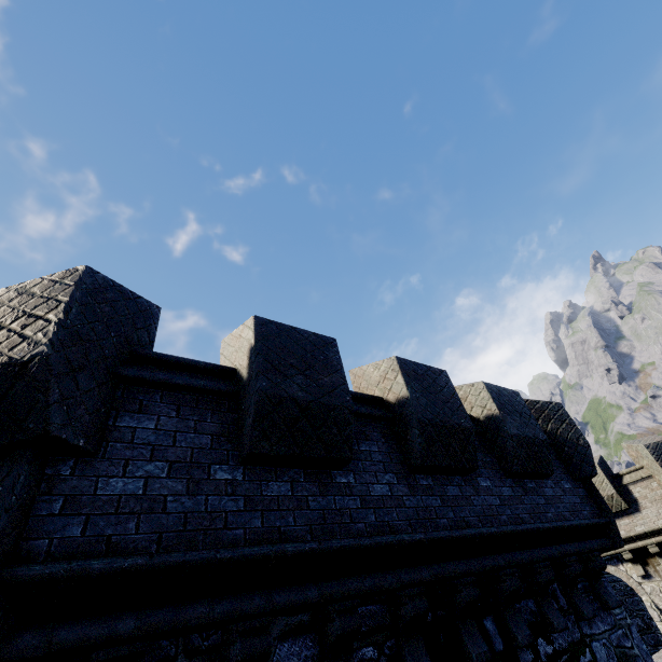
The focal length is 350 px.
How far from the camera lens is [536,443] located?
6.75 m

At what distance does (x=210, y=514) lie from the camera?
3.22m

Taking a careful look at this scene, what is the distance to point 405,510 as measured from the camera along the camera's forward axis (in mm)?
4515

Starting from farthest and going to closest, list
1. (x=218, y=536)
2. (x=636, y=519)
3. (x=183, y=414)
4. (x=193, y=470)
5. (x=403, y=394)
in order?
(x=636, y=519), (x=403, y=394), (x=183, y=414), (x=193, y=470), (x=218, y=536)

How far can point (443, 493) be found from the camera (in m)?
5.11

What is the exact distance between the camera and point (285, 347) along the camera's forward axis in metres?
4.45

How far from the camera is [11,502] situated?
2.46m

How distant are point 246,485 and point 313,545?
35.7 inches

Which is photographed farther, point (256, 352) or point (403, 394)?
point (403, 394)

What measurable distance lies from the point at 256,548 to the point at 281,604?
21.2 inches

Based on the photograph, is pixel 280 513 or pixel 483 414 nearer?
pixel 280 513

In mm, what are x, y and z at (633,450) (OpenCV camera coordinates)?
(12717, 5035, 14344)

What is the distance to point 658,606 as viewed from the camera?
512 inches

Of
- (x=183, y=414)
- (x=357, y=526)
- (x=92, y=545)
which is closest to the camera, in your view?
(x=92, y=545)

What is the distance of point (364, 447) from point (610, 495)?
15.6 metres

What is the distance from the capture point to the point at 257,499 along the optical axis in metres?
3.54

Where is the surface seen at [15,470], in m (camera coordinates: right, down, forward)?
(-2.34, 1.05, 2.58)

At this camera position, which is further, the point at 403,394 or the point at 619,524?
the point at 619,524

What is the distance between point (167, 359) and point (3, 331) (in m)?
1.42

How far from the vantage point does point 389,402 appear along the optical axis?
565 cm

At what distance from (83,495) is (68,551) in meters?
0.39

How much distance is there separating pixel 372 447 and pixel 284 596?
7.07ft

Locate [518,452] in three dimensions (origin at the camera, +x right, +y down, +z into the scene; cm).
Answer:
(344, 224, 629)
